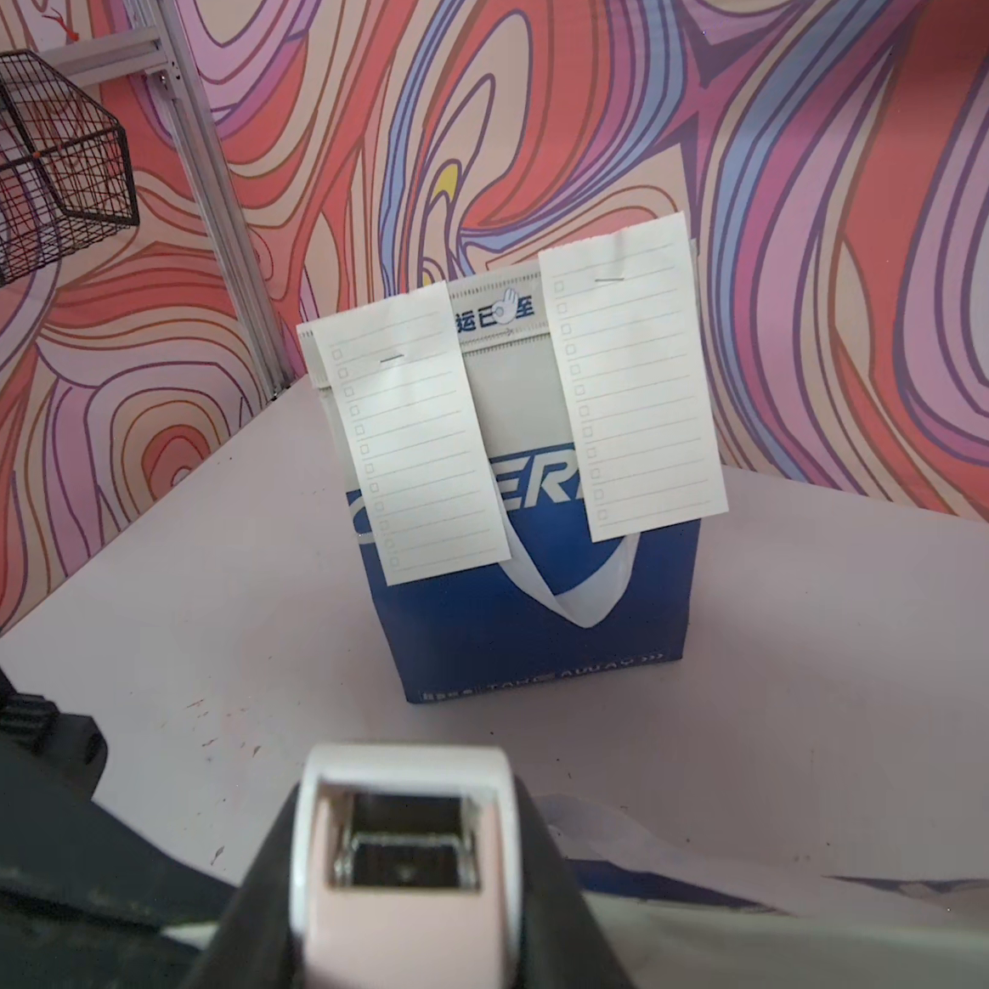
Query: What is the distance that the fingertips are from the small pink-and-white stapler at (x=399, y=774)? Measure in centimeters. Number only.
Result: 2.8
